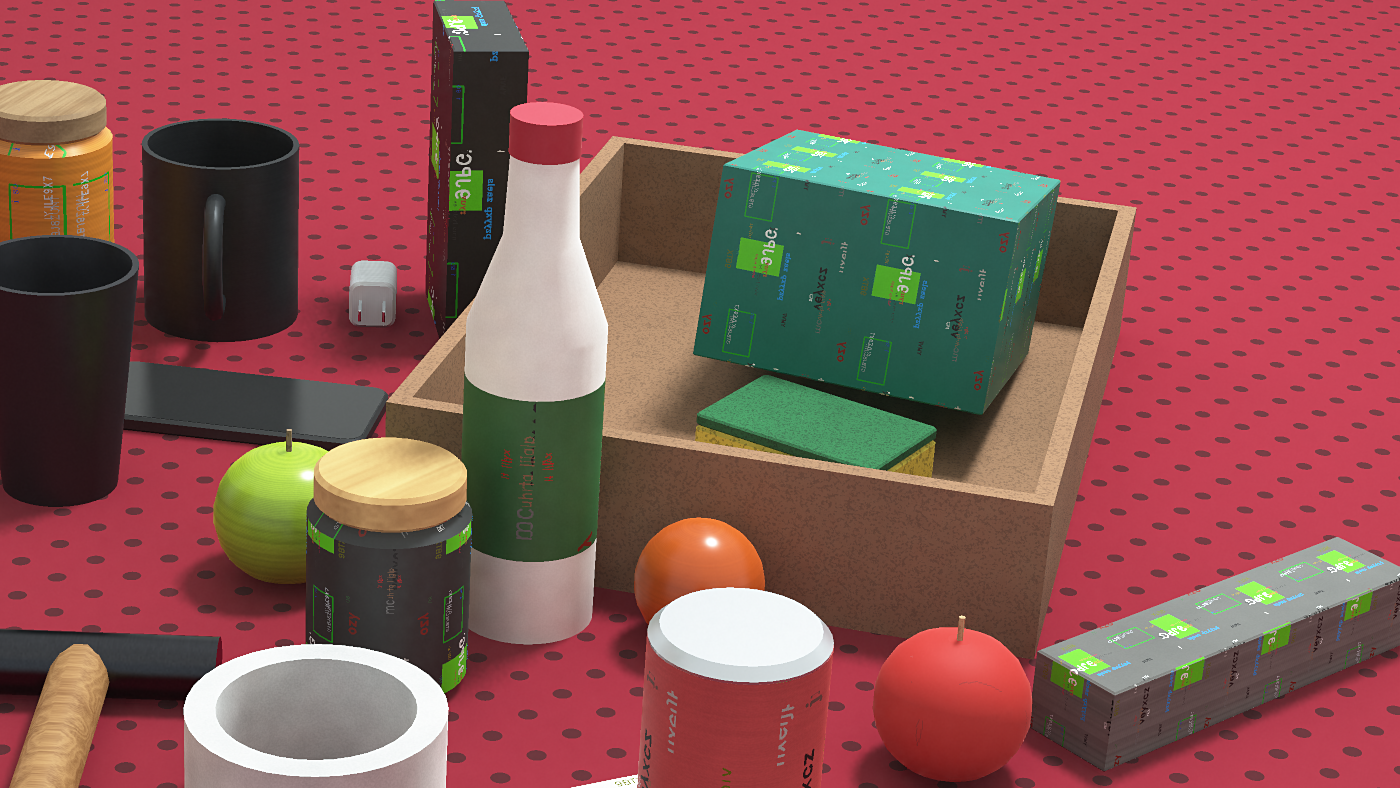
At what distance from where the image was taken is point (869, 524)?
1.249 meters

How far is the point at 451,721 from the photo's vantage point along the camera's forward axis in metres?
1.176

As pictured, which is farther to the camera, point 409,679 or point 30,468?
point 30,468

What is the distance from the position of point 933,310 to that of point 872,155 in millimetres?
151

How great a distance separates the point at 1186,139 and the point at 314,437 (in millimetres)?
777

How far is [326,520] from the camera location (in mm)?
1156

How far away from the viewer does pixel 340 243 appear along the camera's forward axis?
166.4 cm

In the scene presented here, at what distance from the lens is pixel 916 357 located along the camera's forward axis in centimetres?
140.8

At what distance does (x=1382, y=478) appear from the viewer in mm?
1456

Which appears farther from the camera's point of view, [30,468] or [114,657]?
[30,468]

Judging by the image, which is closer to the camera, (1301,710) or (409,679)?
(409,679)

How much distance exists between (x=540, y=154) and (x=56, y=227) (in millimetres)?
363

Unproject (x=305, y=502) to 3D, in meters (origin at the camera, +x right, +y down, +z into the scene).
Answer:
(-0.171, 0.047, 1.243)

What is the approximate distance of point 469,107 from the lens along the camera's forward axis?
146.8 cm

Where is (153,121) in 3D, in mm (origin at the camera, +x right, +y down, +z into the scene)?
(-351, -175, 1842)

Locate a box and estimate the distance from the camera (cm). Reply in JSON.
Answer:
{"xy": [1215, 652], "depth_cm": 119.5}

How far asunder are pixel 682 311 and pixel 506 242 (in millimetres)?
412

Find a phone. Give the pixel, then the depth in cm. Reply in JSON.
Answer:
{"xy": [248, 406], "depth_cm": 142.8}

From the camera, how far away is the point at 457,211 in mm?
1490
